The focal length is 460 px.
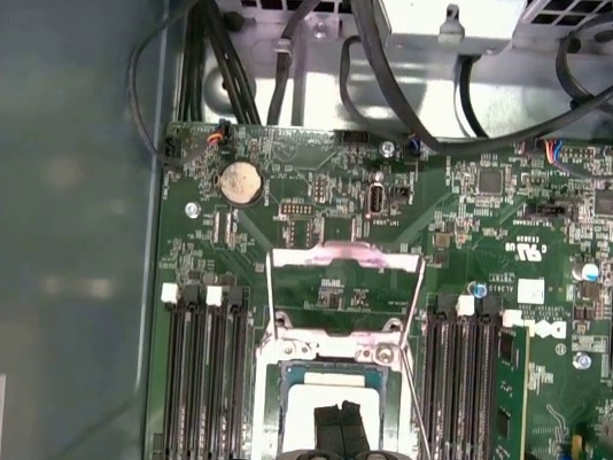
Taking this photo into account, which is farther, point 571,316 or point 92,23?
point 571,316

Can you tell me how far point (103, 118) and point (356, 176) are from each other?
115 millimetres

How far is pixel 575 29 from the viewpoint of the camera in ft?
0.718

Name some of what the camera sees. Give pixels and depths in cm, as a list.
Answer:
- motherboard [465, 223]: 22.3 cm

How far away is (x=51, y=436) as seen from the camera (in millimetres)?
145

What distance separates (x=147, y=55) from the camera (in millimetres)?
206

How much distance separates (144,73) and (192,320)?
0.116m

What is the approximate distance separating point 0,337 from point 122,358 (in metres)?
0.082

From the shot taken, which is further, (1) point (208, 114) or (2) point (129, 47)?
(1) point (208, 114)

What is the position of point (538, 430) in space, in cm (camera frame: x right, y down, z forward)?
(11.3, 9.8, 21.6)

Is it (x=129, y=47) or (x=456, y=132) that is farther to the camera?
(x=456, y=132)

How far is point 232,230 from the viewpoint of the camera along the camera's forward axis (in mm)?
225

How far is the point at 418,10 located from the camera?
5.76 inches

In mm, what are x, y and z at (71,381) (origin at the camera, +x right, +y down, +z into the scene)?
(-81, 53, 157)

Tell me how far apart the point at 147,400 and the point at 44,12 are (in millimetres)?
171

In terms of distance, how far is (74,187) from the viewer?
0.154 meters

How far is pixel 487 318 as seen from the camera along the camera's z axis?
0.674ft

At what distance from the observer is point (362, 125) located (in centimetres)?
24.0
